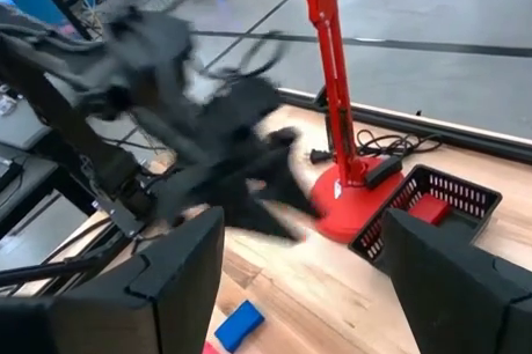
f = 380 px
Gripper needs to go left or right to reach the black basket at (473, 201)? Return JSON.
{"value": "right"}
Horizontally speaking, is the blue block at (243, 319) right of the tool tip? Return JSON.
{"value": false}
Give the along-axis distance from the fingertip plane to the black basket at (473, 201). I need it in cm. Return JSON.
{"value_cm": 32.2}
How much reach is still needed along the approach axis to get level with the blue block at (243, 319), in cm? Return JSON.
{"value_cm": 29.6}
